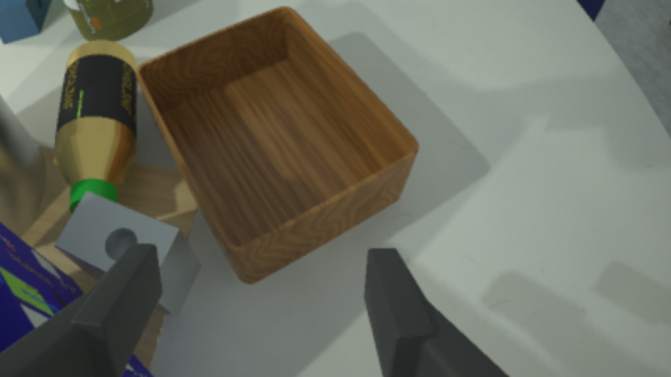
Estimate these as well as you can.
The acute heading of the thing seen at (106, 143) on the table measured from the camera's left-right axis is 75°.
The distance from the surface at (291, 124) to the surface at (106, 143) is 128mm.
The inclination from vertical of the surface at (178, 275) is 0°.
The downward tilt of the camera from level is 61°.
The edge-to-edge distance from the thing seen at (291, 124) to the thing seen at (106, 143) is 7mm.
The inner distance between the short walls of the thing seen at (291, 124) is 145mm.
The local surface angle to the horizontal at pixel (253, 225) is 0°.
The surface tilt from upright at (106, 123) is 54°.
